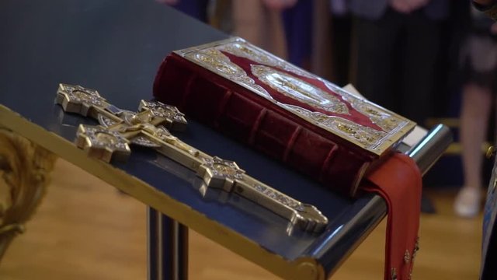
What's the camera depth reading for the book spine?

1.33 meters

What's the camera depth reading for the crucifix figure?

1.27 meters

What's the camera depth reading for the ornate metal book cover located at [279, 110]?

1.33 meters

